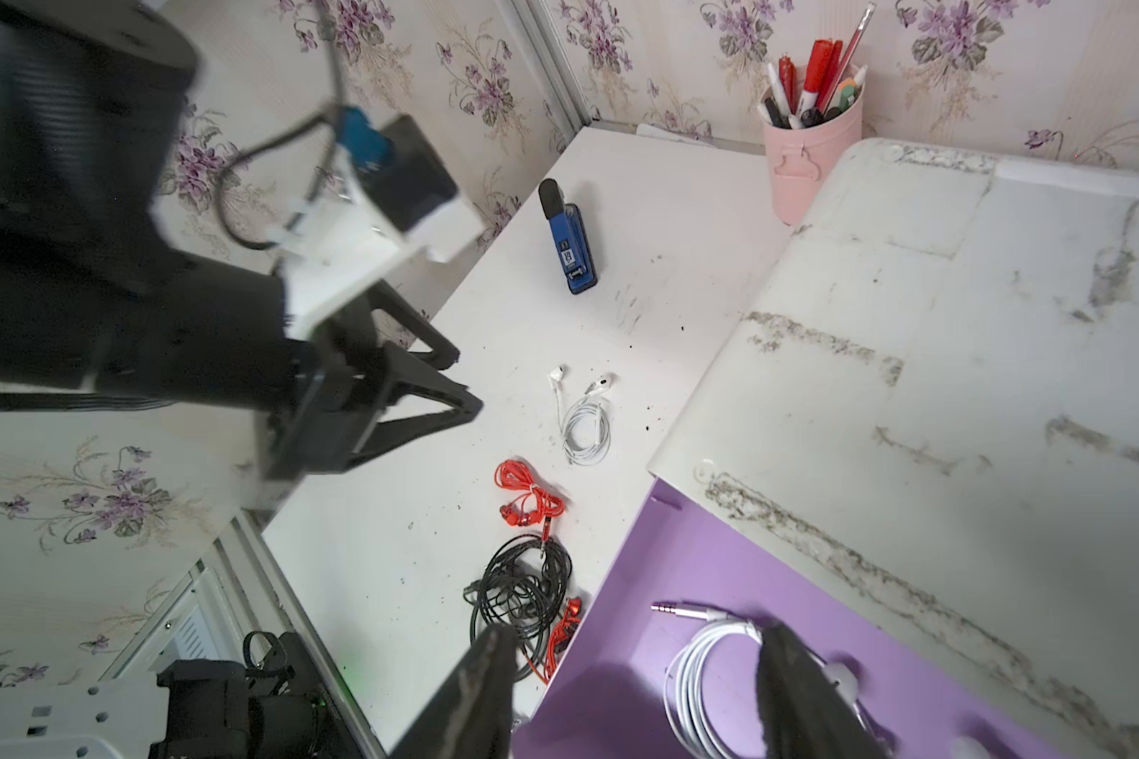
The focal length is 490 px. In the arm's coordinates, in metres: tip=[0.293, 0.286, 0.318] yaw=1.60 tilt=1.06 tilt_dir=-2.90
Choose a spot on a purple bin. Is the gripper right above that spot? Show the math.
Purple bin: at (595, 752)
Where the gripper would land: (753, 682)
Offset right in the image ~ -0.074 m
Offset up in the image ~ -0.027 m
Image right, in the arm's axes = (cos(yaw), sin(yaw)) = (cos(1.60), sin(1.60)) = (-0.029, 1.000)
Image up, in the arm's axes = (-sin(yaw), cos(yaw)) = (-1.000, -0.029)
Move = offset right * image right + offset up * image up = -0.074 * (-0.029, 1.000) + (-0.027) * (-1.000, -0.029) = (0.029, -0.073) m
New position = tip + move = (0.293, 0.286) + (0.029, -0.073) = (0.322, 0.213) m
Length of the move = sqrt(0.029**2 + (-0.073)**2) = 0.079 m
Lined up (within 0.02 m)? 0.079 >= 0.02, so no
